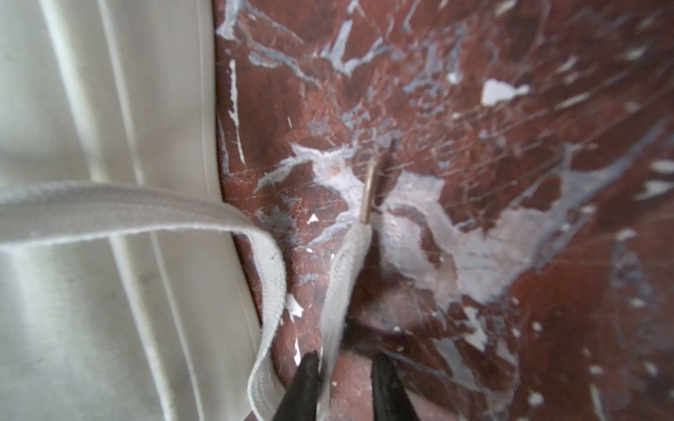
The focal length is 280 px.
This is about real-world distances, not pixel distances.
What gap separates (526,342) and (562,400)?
0.02 meters

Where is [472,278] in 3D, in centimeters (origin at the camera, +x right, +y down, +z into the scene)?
(3.6, 1.7, 7.4)

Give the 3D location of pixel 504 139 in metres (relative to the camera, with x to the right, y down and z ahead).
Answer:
(0.038, -0.015, 0.061)

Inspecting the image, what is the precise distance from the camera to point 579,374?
68mm

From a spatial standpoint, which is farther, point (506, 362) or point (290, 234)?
point (290, 234)

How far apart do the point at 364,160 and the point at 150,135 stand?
6.1 cm

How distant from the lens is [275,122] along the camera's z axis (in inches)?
3.54

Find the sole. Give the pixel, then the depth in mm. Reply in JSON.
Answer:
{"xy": [155, 304], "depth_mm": 85}

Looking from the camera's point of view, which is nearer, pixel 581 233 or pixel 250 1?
pixel 581 233

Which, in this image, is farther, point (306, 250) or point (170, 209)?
point (306, 250)

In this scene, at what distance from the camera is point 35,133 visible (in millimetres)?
63

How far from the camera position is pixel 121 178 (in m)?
0.07

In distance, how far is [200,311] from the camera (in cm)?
9.9

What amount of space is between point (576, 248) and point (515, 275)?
1.4cm

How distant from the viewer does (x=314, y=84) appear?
0.262 ft

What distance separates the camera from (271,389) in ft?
0.41

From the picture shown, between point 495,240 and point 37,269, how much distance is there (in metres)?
0.11

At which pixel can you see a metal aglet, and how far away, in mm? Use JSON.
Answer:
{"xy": [369, 189], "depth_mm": 80}

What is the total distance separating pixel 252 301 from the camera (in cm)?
12.1
